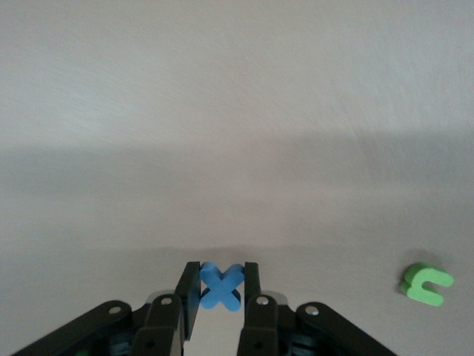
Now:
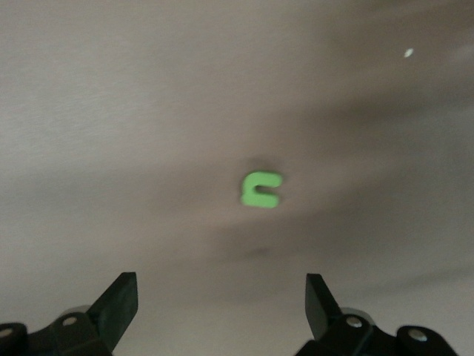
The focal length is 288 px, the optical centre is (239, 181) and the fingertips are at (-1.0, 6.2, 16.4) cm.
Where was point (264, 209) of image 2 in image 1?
[427, 305]
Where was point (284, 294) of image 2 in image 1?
out of view
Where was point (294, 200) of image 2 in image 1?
[457, 301]
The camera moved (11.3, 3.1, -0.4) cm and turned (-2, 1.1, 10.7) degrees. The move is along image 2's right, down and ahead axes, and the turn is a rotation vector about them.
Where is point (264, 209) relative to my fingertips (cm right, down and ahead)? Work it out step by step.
In image 1: (427, 305)
Lens distortion: small
Corrected for the turn = (427, 305) rotated by (2, -1.1, -10.7) degrees = (435, 256)
Parallax in x = 435 - 264 = 171 px
Pixels from centre = 435 - 239 = 196 px
Depth = (focal length * move right - pixels from centre * move ahead) / parallax = (288 * 11.3 - 196 * (-0.4)) / 171 = (3254.4 - (-78.4)) / 171 = 3332.8 / 171 = 19.5 cm
Right of the camera = (x - centre x) * depth / focal length = (264 - 239) * 19.5 / 288 = 1.7 cm
Down from the camera = (y - centre y) * depth / focal length = (209 - 181) * 19.5 / 288 = 1.9 cm
Offset = (right, down, depth) - fingertips = (1.7, 1.9, 19.5) - (-1.0, 6.2, 16.4) = (2.7, -4.3, 3.1) cm
Would the fingertips close on that exact spot? no
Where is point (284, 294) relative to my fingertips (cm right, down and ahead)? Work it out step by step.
In image 1: out of view, so can't triangulate
Depth ~ 21.4 cm
Right of the camera = (x - centre x) * depth / focal length = (284 - 239) * 21.4 / 288 = 3.3 cm
Down from the camera = (y - centre y) * depth / focal length = (294 - 181) * 21.4 / 288 = 8.4 cm
Offset = (right, down, depth) - fingertips = (3.3, 8.4, 21.4) - (-1.0, 6.2, 16.4) = (4.3, 2.2, 5.0) cm
Would the fingertips close on that exact spot? no
